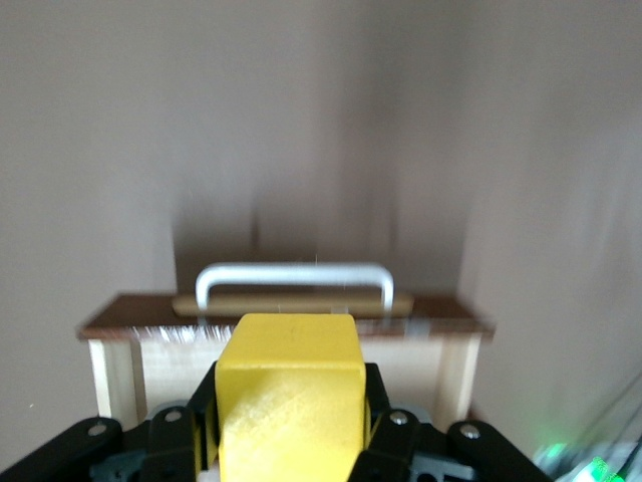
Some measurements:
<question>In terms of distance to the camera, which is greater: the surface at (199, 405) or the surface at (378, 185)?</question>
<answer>The surface at (378, 185)</answer>
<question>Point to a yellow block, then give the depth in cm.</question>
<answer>(290, 394), 13.2 cm</answer>
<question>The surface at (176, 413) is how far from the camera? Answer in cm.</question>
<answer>11.8 cm</answer>
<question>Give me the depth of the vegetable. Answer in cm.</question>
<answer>Not found</answer>
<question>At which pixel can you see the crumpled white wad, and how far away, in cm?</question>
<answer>Not in this picture</answer>
